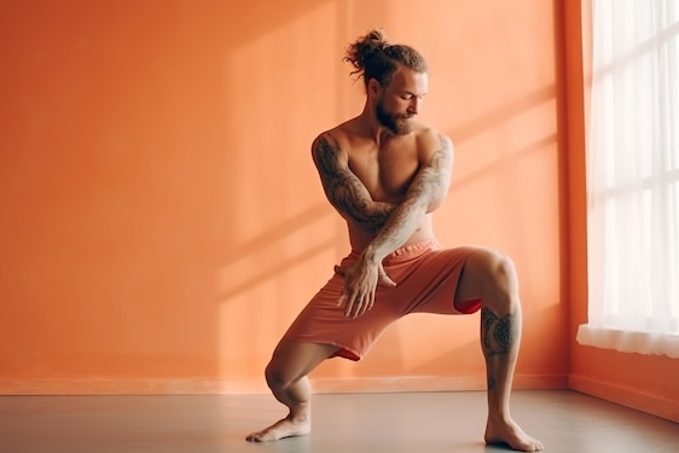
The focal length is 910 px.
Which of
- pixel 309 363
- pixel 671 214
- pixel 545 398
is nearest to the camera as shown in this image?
pixel 309 363

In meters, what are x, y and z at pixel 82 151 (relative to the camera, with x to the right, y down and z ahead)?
(-1.31, -0.38, 4.67)

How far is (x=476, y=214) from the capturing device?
4725mm

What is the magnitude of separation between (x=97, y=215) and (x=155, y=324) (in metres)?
0.63

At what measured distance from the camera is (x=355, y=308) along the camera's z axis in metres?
2.65

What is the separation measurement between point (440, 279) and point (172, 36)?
2.55 m

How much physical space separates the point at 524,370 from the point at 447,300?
204 cm

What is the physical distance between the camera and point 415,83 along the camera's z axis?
2.84 meters

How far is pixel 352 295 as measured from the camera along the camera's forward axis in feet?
8.69

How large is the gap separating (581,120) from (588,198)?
50 centimetres

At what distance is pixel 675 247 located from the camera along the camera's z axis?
132 inches

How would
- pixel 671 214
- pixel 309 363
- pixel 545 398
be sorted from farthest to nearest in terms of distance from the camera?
1. pixel 545 398
2. pixel 671 214
3. pixel 309 363

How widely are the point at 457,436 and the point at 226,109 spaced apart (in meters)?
2.37

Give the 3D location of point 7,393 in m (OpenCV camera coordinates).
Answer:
(-1.63, 0.82, 4.48)

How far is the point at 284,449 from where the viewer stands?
8.96 feet

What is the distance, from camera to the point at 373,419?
349cm

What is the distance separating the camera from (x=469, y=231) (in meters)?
4.71

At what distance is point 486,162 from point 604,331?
3.73ft

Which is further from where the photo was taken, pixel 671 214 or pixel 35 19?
pixel 35 19

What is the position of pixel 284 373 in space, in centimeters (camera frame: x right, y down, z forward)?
(-17, 47, 288)

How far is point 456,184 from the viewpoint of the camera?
4.72 meters

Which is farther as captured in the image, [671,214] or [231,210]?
[231,210]

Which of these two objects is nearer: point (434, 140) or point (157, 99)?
point (434, 140)
